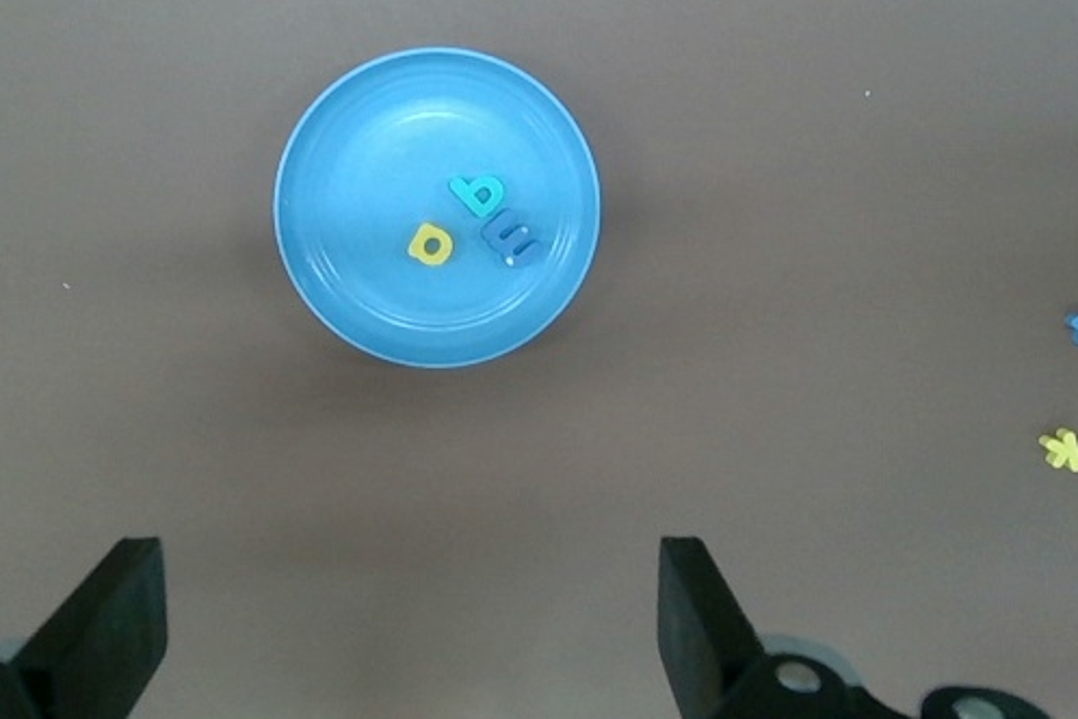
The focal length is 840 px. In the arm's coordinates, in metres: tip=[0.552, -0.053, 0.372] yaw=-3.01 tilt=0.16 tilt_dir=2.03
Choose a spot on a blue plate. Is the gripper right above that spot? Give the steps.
Blue plate: at (440, 187)
Where the gripper would land: (419, 196)
Error right in the picture ≈ 0.013 m
Error up in the picture ≈ 0.005 m
Picture right, in the arm's axes = (cos(yaw), sin(yaw)) = (cos(-3.01), sin(-3.01)) = (-0.991, -0.131)
Picture up, in the arm's axes = (-sin(yaw), cos(yaw)) = (0.131, -0.991)
Move = error right * picture right + error up * picture up = 0.013 * (-0.991, -0.131) + 0.005 * (0.131, -0.991) = (-0.012, -0.007) m
Target = tip + move = (0.552, -0.053) + (-0.012, -0.007) = (0.540, -0.060) m
Length of the move = sqrt((-0.012)^2 + (-0.007)^2) = 0.014 m
Lined up (within 0.02 m)? 0.014 < 0.02, so yes
